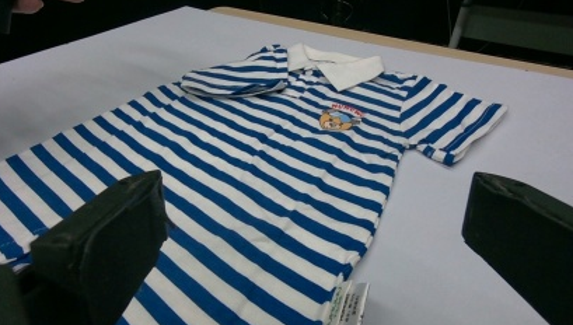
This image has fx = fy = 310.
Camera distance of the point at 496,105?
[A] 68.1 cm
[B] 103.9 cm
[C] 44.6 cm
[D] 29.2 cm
[D]
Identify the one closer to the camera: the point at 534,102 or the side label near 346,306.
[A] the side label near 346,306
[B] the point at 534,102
[A]
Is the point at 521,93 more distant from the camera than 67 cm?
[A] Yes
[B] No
[B]
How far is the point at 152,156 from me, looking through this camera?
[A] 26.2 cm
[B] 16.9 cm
[A]
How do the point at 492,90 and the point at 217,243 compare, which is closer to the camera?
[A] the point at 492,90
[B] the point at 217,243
[B]
